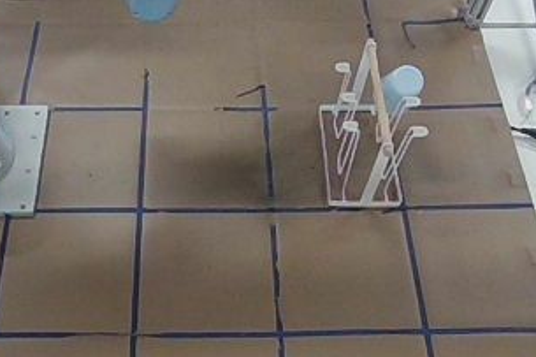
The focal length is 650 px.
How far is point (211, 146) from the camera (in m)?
1.26
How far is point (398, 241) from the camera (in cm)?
114.7
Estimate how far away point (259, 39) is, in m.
1.39
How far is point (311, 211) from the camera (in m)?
1.18
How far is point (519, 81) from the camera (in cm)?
142.4
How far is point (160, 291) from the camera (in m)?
1.10
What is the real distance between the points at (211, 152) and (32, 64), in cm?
43.9
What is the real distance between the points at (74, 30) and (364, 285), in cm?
82.6
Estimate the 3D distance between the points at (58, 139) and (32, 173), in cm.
9.4
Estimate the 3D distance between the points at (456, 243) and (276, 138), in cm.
38.3
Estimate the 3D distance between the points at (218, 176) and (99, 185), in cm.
22.4
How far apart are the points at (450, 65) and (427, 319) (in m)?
0.58
